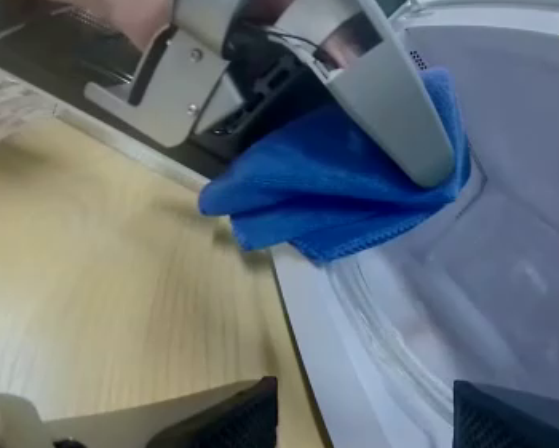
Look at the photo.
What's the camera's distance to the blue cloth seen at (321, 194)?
142 millimetres
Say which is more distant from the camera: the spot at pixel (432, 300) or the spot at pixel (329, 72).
The spot at pixel (432, 300)
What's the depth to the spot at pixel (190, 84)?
125 millimetres
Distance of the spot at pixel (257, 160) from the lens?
145 millimetres
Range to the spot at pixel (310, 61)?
109 millimetres
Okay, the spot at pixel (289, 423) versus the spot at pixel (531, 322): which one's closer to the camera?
The spot at pixel (289, 423)
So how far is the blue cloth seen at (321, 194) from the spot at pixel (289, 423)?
125 millimetres
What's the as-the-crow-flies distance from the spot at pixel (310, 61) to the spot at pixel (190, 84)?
62 millimetres
